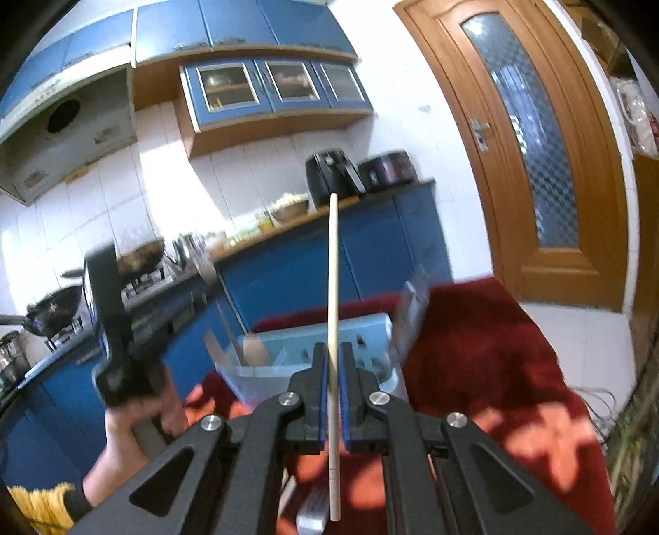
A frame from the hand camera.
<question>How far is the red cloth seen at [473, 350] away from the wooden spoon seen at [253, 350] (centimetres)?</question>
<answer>25.4 cm.</answer>
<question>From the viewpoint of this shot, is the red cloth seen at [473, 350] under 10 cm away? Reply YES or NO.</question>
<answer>NO.</answer>
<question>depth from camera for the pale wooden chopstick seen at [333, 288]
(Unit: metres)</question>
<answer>0.134 m.</answer>
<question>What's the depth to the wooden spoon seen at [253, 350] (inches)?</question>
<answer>8.6 in.</answer>
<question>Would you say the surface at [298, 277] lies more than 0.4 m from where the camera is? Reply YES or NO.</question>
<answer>YES.</answer>
